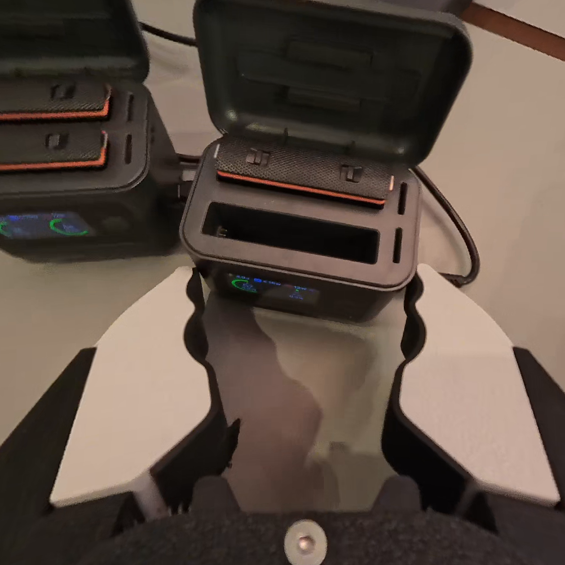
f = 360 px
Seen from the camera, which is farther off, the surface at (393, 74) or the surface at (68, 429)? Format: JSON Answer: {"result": "surface at (393, 74)"}
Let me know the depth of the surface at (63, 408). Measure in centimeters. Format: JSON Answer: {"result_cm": 7.5}
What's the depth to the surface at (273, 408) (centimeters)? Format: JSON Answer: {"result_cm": 14.4}
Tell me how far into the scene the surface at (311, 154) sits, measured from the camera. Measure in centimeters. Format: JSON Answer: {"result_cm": 12.0}
